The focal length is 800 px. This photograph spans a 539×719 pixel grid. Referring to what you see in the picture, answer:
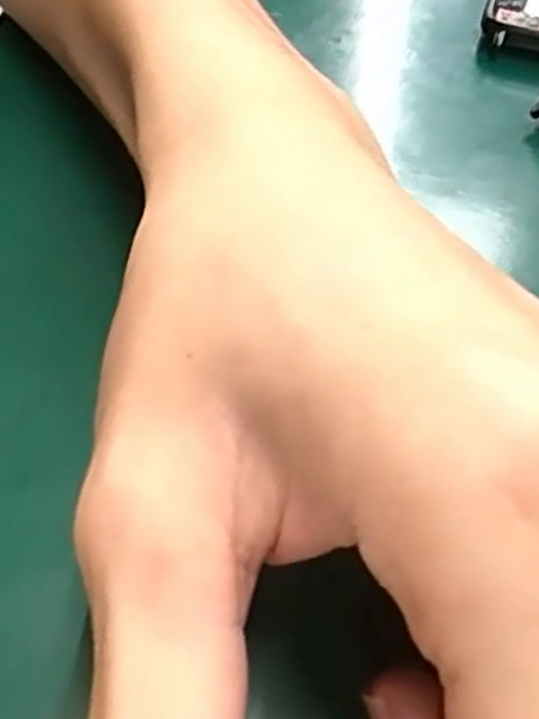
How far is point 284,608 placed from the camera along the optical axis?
5.18 inches

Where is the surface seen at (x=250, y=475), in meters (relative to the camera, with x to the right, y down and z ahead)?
(-0.002, 0.015, 0.102)

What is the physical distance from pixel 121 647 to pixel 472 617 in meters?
0.044

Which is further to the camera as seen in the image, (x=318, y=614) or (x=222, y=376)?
(x=318, y=614)

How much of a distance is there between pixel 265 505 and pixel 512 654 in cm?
3.7

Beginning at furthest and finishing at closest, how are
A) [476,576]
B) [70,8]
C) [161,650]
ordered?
[70,8], [161,650], [476,576]

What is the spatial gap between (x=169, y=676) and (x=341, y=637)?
4.2 centimetres

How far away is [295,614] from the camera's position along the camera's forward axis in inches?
5.18

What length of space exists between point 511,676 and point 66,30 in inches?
7.29

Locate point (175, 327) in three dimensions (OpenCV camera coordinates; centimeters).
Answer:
(-1.3, -0.5, 11.3)

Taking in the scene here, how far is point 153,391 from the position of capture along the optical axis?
0.110m

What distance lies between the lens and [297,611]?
5.17 inches

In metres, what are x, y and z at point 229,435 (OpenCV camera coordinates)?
(-0.005, 0.010, 0.104)

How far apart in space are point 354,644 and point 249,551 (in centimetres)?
3.6

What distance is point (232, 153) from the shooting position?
0.137 m

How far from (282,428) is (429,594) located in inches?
1.08

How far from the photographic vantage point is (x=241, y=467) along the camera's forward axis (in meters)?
0.103

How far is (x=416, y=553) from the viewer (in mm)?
79

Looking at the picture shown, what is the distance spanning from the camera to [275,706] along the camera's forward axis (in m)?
0.134

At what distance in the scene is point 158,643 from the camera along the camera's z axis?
3.84 inches

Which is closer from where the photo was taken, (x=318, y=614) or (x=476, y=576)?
(x=476, y=576)

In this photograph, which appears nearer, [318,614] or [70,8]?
[318,614]

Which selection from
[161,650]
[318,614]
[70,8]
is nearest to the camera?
[161,650]
